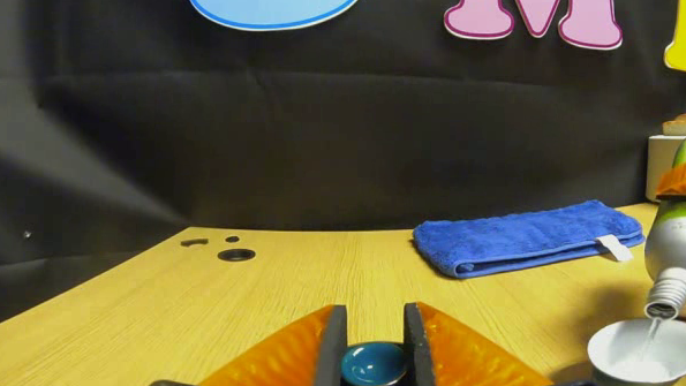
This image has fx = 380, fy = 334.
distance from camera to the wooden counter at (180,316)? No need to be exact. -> Approximately 13 inches.
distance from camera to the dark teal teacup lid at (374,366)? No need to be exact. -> Approximately 5 inches.
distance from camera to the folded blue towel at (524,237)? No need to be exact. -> Approximately 19 inches.
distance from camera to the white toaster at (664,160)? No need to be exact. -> Approximately 22 inches.
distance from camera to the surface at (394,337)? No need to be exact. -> Approximately 12 inches.
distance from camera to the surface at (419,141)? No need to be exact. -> Approximately 23 inches.
